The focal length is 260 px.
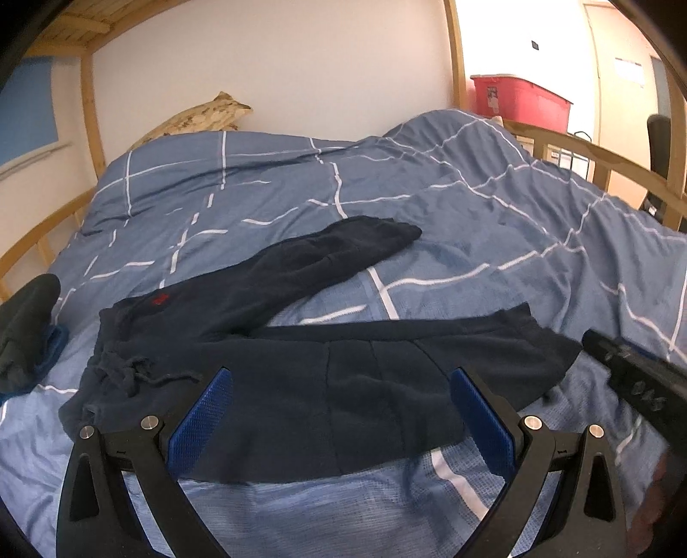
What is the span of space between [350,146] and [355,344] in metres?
0.95

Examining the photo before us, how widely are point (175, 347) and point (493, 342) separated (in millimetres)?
293

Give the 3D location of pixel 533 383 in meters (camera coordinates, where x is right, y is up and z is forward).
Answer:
(0.142, -0.067, 0.148)

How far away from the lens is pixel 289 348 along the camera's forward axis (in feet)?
0.73

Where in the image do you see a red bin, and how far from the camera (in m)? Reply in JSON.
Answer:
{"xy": [522, 101], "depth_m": 0.694}

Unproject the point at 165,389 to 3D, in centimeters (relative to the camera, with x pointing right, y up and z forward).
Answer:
(-15.4, -8.6, 18.4)

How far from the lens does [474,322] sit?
0.714 feet

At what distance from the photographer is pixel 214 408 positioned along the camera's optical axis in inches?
3.46

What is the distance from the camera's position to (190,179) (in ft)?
2.17

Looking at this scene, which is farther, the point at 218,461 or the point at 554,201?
the point at 554,201

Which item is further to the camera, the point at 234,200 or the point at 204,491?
the point at 234,200

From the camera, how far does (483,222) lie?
0.39 meters

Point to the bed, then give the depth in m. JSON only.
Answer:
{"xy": [494, 223], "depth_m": 0.388}

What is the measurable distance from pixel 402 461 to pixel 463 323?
132 millimetres

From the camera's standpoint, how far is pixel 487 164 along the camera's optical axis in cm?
59.8

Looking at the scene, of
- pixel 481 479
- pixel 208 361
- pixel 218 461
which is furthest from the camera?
pixel 208 361

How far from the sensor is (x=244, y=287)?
29.4 centimetres

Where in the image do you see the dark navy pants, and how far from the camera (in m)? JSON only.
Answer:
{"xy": [301, 386], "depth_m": 0.185}

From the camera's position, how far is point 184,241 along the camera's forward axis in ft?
1.34

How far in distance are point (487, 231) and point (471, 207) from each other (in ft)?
0.33
